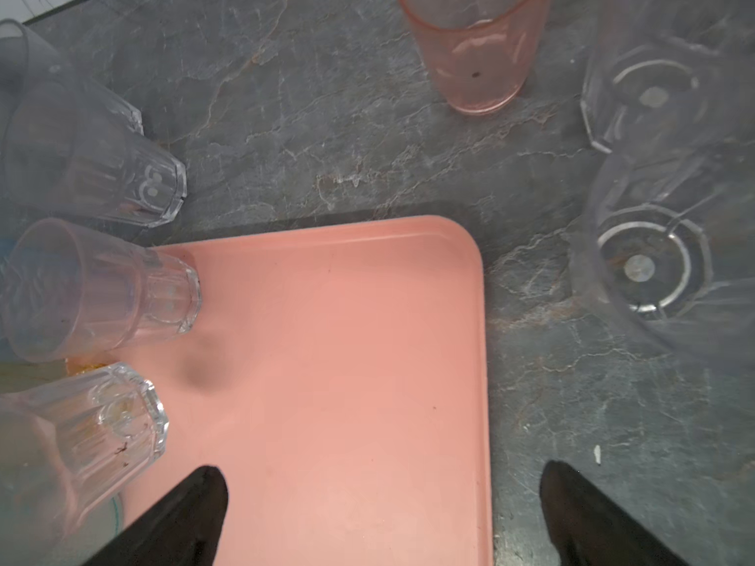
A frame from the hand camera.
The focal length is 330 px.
Query: quick check: the tray at [321, 384] left or right of the tool tip
Format: JSON
Result: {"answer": "left"}
Query: Along the approach direction, how far is the tray at [321, 384] past the fingertips? (Unit: cm) Format: JSON
Result: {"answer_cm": 12}
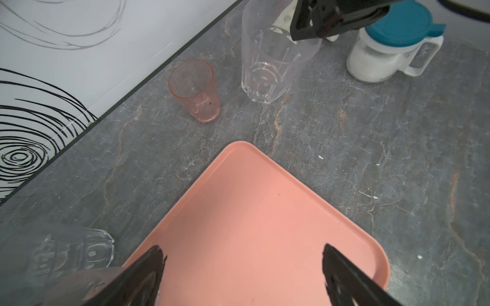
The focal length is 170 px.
Query: Along the approach direction, how far is the tray at [242, 236] past the fingertips? (Unit: cm) Format: JSON
Result: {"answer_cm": 11}
